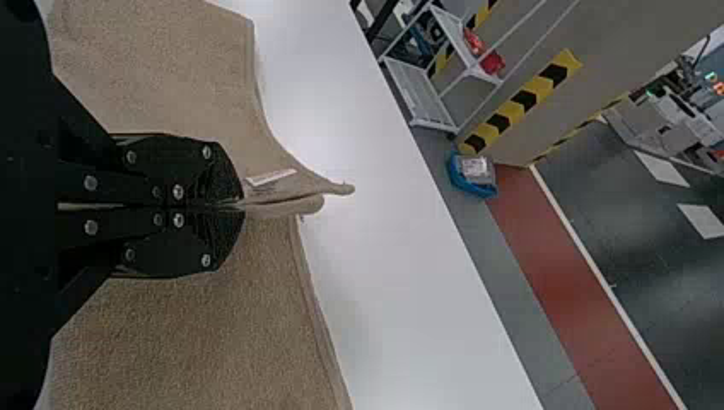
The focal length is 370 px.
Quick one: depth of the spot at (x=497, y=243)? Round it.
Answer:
2.0 m
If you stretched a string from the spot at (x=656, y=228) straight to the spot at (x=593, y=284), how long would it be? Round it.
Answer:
2.2 m
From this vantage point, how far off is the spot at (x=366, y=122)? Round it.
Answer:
0.5 m
